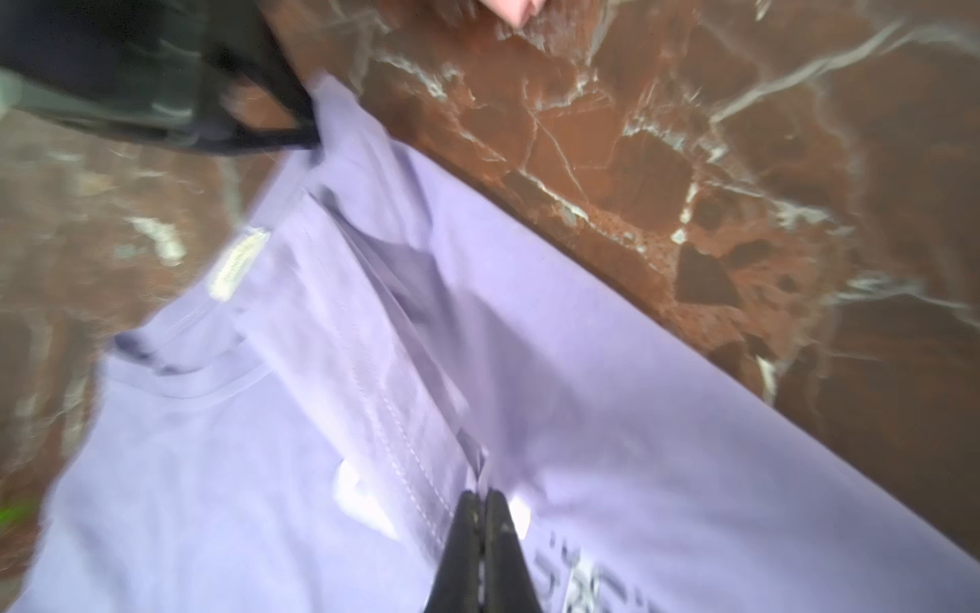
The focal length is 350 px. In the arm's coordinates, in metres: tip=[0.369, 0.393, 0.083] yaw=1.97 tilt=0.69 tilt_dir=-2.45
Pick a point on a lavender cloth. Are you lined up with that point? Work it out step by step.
Lavender cloth: pixel (420, 277)
Where the gripper would land if it went straight down: (504, 458)
Error right in the image ≈ -0.041 m
Error up in the image ≈ 0.079 m
Image right, in the arm's axes = (cos(yaw), sin(yaw)) = (cos(1.97), sin(1.97)) = (-0.389, 0.921)
Image up, in the arm's axes = (-sin(yaw), cos(yaw)) = (-0.921, -0.389)
Move = error right · image right + error up · image up = -0.041 · (-0.389, 0.921) + 0.079 · (-0.921, -0.389) = (-0.057, -0.068) m
Target = tip + move = (0.369, 0.393) + (-0.057, -0.068) = (0.312, 0.325) m
Distance to move = √((-0.057)² + (-0.068)²) = 0.089 m
Lined up (within 0.02 m)? 0.089 ≥ 0.02, so no
